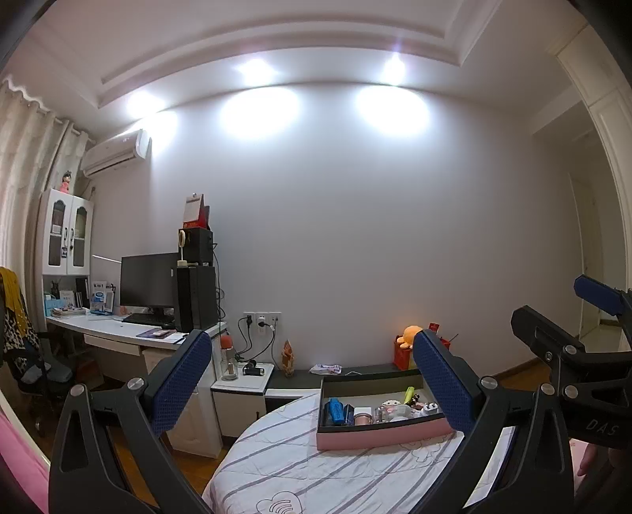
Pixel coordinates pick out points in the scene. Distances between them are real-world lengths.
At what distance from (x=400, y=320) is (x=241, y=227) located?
47.60 inches

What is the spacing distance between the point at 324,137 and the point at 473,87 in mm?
1551

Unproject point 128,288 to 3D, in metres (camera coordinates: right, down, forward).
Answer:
(-1.276, 0.198, 1.360)

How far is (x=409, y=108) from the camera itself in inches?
62.61

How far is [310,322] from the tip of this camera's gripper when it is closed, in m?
1.419

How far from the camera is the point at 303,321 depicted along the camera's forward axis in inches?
59.24

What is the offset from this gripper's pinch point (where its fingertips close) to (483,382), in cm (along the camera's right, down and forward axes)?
(6.2, 0.9, -6.8)

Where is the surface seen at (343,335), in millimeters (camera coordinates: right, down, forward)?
(214, 480, 1498)

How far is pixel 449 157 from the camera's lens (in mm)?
1563

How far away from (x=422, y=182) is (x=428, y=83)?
0.993 meters

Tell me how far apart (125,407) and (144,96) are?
7.839ft

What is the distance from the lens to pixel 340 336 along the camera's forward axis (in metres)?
1.497

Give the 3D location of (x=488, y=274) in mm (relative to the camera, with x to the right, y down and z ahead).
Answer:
(1380, 111, 1508)

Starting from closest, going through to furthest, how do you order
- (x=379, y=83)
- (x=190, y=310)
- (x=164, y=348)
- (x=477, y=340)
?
(x=164, y=348) < (x=190, y=310) < (x=477, y=340) < (x=379, y=83)

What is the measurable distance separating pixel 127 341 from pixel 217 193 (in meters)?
1.117

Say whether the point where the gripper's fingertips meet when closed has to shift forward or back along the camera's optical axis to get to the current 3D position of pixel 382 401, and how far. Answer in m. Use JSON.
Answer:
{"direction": "forward", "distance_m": 0.384}

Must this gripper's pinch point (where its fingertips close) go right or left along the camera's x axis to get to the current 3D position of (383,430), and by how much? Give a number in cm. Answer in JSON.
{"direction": "right", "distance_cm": 13.3}

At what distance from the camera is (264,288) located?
151.9 cm

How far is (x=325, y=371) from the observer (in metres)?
1.383

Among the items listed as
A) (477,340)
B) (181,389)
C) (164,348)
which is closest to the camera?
(181,389)

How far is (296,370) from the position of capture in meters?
1.453

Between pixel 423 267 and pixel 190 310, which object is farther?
pixel 423 267

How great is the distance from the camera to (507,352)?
1.465 metres

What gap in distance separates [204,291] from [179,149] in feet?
3.875

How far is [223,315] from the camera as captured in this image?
1.512 metres
